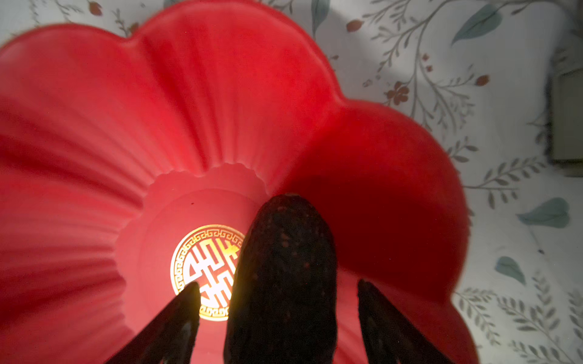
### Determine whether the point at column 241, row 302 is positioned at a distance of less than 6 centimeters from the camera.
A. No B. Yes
A

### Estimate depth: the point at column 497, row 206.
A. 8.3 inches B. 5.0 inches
B

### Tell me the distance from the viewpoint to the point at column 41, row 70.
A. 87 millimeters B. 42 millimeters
A

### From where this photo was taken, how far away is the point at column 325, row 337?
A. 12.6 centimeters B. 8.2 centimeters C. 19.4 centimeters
B

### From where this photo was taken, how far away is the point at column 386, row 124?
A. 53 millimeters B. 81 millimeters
B

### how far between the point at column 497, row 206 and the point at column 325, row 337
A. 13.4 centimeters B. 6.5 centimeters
A

